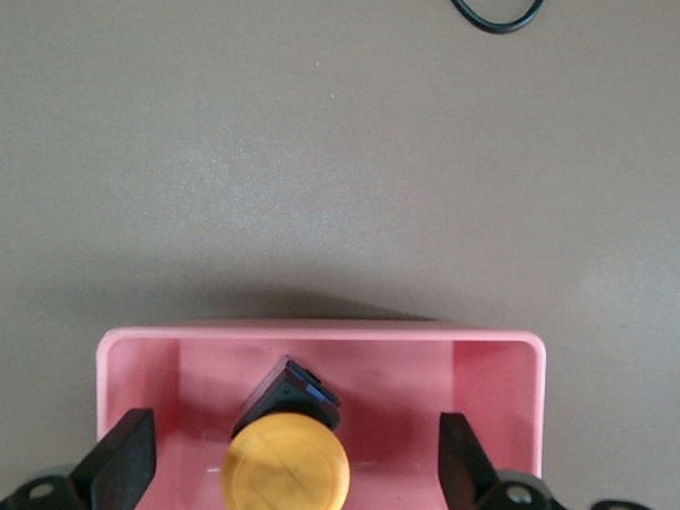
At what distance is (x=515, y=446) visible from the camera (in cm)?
17.9

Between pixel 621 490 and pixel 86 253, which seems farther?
pixel 621 490

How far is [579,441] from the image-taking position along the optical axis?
0.785 ft

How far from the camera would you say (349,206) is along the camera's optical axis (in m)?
0.226

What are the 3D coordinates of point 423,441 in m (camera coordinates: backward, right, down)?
(-0.230, 0.039, 0.088)

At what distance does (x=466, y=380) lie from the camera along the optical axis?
21.6 cm

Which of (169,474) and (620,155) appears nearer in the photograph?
(169,474)

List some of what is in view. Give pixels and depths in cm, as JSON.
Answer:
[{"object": "pink tray", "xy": [500, 379], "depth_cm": 19.0}, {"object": "yellow button", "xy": [285, 480], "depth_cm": 14.2}]

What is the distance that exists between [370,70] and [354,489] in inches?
7.74

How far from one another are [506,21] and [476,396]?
0.176 m

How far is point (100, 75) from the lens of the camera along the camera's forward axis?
0.214 meters

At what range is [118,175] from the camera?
215 mm

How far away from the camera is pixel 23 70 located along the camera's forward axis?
0.691 ft

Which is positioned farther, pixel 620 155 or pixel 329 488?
pixel 620 155

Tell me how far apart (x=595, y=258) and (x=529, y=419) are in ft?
0.346

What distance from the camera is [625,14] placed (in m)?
0.237

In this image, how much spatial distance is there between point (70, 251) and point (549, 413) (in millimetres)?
238

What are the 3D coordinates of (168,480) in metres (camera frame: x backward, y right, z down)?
(-0.201, -0.072, 0.094)
